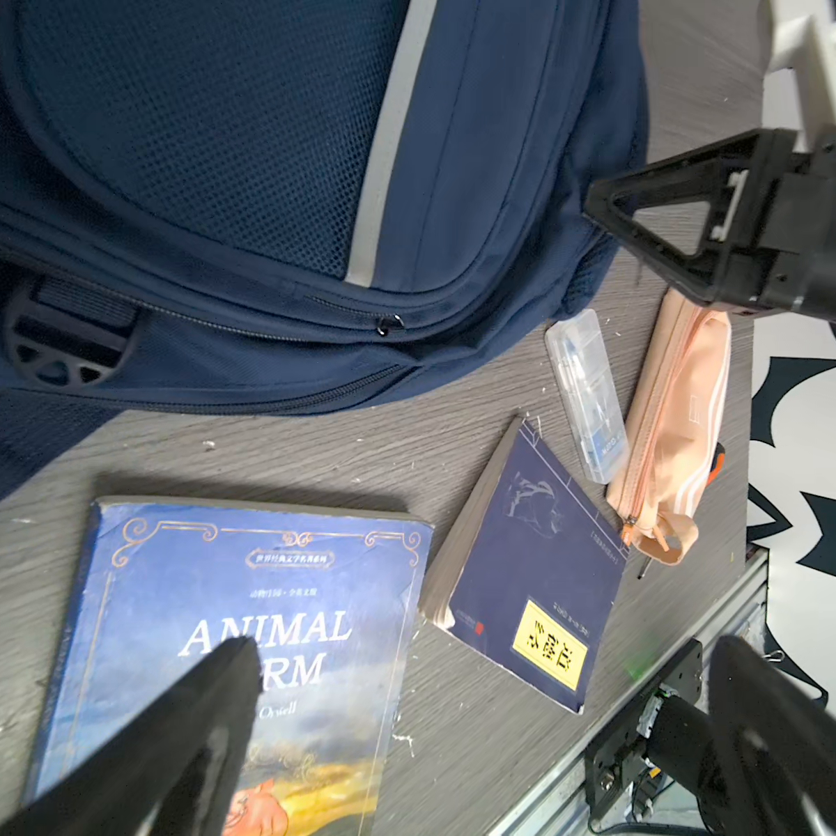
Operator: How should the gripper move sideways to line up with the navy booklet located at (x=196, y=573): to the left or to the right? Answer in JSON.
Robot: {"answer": "left"}
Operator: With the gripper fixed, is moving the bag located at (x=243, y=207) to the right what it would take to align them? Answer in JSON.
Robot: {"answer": true}
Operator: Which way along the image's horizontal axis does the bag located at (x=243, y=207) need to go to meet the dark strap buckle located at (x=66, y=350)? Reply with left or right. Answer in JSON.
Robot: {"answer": "left"}
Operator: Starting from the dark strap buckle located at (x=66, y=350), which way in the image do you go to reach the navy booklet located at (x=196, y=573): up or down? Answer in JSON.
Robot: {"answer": "down"}
